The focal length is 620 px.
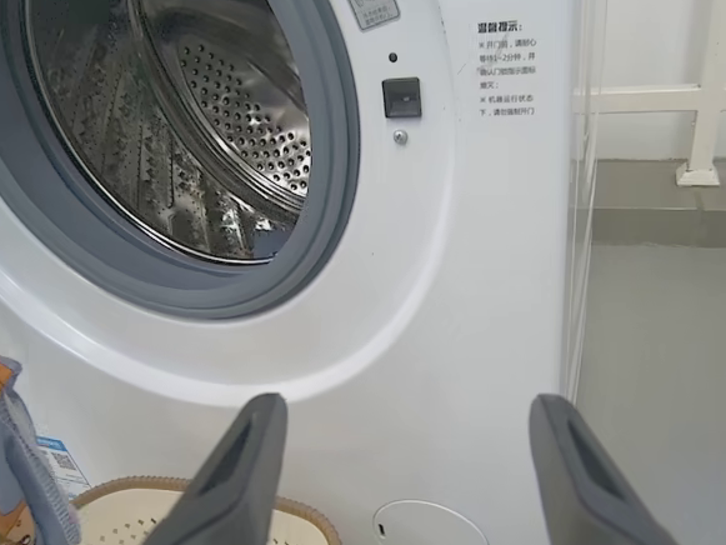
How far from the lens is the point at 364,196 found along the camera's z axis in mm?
381

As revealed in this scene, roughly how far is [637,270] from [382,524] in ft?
2.277

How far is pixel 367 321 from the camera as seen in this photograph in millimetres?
426

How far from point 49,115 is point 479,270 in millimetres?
385

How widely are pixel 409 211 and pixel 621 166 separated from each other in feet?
3.044

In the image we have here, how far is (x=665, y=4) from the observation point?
3.282ft

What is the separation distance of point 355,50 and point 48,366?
0.416 m

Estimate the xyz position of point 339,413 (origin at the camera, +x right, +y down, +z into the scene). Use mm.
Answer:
(-18, 107, 461)

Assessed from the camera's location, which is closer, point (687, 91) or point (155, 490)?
point (155, 490)

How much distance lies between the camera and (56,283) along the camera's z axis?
52.2 cm

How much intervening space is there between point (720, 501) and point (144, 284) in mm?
578

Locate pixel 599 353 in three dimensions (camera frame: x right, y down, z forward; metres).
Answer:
(0.323, 0.111, 0.824)

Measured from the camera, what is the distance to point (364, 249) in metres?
0.401

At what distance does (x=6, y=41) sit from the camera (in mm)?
471

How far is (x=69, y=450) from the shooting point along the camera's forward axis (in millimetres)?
625

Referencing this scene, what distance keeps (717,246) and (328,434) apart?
0.871 metres

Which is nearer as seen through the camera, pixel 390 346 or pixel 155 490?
pixel 390 346

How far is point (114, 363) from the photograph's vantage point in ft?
1.764

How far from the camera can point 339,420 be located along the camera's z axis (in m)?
0.465

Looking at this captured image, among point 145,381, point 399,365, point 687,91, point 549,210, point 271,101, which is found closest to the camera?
point 549,210

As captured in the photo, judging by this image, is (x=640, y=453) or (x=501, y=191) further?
(x=640, y=453)

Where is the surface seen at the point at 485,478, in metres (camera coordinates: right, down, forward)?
(0.090, 0.153, 0.443)

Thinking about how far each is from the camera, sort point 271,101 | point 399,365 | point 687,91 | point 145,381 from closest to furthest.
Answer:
1. point 399,365
2. point 145,381
3. point 271,101
4. point 687,91
